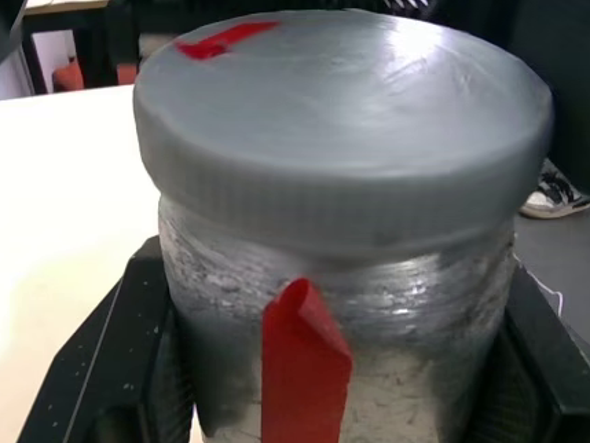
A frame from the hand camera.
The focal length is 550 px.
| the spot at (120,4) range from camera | 4.4 in |
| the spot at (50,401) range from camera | 2.3 in |
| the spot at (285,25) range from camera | 2.9 in |
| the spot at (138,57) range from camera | 4.6 in |
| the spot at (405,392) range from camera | 2.5 in |
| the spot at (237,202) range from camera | 2.1 in |
